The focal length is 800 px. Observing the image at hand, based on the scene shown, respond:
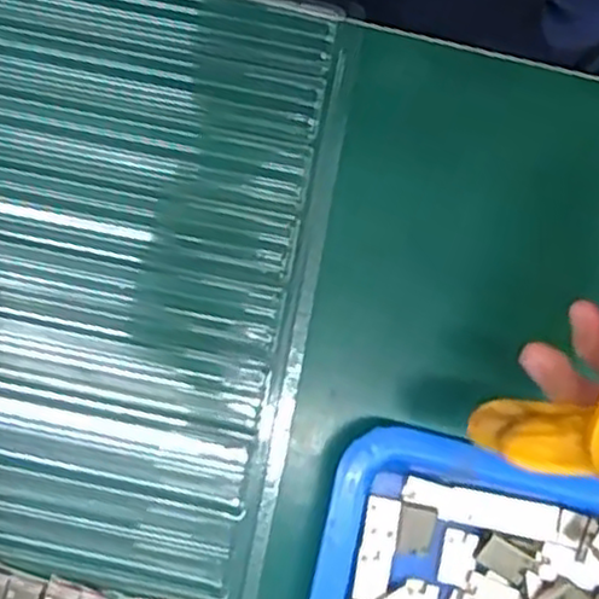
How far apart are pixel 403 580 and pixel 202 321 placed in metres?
0.116

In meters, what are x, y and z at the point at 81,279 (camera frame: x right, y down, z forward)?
(-0.087, -0.009, 0.310)

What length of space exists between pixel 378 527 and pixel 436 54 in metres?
0.187

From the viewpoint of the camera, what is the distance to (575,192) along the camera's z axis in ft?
1.146

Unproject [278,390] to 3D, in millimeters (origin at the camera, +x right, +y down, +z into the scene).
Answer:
(-9, 32, 304)

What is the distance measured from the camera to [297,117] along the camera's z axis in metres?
0.312

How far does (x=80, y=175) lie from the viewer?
0.313m

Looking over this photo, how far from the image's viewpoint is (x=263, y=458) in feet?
0.990

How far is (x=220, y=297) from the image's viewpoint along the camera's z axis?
12.16 inches

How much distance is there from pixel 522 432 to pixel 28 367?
7.03 inches

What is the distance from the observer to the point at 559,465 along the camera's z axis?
229 mm

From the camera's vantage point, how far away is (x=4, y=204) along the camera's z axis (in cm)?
30.6

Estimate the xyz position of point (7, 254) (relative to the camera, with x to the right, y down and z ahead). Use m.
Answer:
(-0.115, -0.019, 0.306)

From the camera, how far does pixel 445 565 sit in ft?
0.990

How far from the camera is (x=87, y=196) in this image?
313 mm

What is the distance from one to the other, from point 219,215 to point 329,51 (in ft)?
0.258
